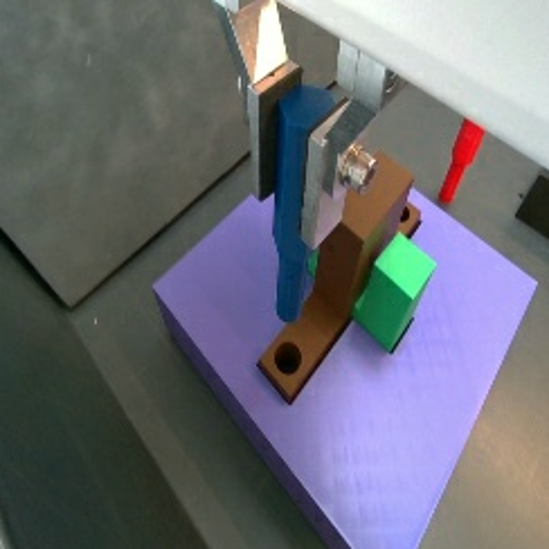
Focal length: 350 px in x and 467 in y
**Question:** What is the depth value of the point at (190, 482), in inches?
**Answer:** 10.7

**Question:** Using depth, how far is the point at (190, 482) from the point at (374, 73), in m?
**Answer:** 0.255

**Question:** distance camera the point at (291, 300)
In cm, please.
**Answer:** 19.3

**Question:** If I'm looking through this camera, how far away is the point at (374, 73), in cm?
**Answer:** 9.7

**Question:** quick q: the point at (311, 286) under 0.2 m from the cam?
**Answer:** Nope

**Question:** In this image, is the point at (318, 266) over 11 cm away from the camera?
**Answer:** Yep

